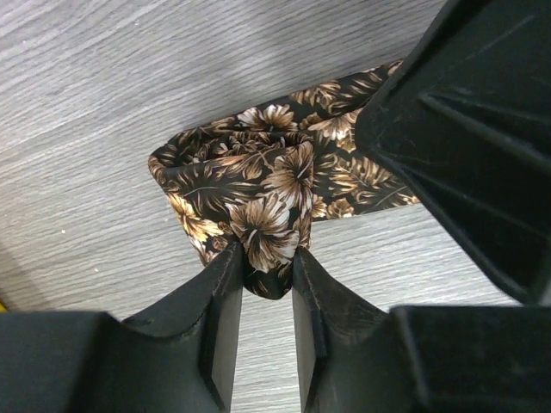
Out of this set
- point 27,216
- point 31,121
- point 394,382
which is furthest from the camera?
point 27,216

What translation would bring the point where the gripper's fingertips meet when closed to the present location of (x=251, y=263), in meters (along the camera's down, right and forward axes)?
(0.003, -0.005, -0.010)

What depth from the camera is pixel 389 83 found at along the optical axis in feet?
0.327

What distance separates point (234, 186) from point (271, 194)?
14 millimetres

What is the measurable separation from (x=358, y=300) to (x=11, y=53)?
194 millimetres

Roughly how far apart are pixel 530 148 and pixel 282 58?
0.374ft

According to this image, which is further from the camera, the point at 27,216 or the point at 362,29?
the point at 27,216

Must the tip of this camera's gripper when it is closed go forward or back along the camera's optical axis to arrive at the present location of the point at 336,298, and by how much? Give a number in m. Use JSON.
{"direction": "back", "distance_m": 0.059}

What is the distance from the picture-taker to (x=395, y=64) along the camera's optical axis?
0.482ft

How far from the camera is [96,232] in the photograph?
0.214 m

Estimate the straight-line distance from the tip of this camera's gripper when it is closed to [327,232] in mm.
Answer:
53

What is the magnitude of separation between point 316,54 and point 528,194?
11.0 centimetres

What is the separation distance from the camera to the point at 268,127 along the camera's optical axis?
167 mm

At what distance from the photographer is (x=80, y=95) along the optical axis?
0.179m

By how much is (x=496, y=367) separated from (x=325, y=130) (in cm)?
13.4

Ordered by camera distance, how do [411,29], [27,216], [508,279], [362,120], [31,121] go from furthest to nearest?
[27,216]
[31,121]
[411,29]
[362,120]
[508,279]

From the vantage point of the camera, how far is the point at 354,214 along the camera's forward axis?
17.6 cm

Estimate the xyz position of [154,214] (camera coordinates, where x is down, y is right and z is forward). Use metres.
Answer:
(0.004, -0.066, 0.202)

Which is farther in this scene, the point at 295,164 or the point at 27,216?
the point at 27,216

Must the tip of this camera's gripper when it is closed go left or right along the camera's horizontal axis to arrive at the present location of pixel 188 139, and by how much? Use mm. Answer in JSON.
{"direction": "left", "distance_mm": 36}

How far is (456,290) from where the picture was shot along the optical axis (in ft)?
0.642

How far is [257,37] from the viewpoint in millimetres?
156

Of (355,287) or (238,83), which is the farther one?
(355,287)

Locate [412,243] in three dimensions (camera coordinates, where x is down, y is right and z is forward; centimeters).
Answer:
(1.9, 6.9, 18.8)

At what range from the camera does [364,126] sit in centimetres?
11.5

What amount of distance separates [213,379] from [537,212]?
2.85 inches

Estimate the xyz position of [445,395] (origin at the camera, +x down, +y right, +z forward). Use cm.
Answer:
(1.5, 1.4, 3.0)
